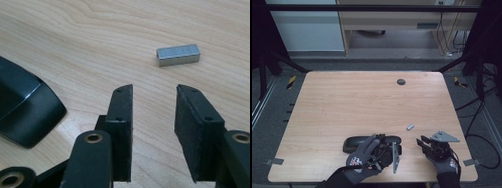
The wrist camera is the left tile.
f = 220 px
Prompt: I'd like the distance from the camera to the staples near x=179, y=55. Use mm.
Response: It's 182mm away.

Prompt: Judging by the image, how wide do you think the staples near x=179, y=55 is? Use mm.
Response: Just about 14mm.

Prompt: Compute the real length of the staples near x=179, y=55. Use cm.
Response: Roughly 3.6cm.

